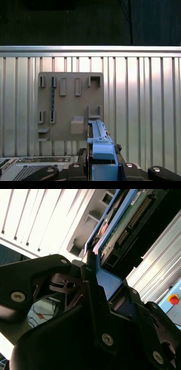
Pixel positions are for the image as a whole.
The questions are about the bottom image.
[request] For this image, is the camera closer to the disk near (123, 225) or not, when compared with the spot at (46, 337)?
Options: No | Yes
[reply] No
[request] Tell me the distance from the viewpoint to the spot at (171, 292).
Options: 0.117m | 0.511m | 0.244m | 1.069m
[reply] 0.511m
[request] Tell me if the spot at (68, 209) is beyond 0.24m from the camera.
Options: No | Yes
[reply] Yes
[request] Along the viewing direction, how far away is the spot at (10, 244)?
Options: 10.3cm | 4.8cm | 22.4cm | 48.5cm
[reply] 48.5cm
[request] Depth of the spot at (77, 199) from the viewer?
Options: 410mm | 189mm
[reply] 410mm
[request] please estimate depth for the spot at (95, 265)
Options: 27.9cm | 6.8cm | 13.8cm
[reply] 13.8cm
